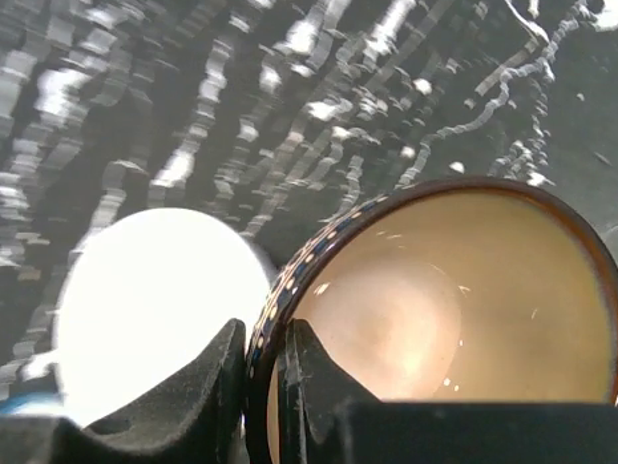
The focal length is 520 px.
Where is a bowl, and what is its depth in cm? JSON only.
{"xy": [468, 290], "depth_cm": 16.7}
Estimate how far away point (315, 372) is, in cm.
9.8
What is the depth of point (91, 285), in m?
0.254
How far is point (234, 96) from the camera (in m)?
0.313
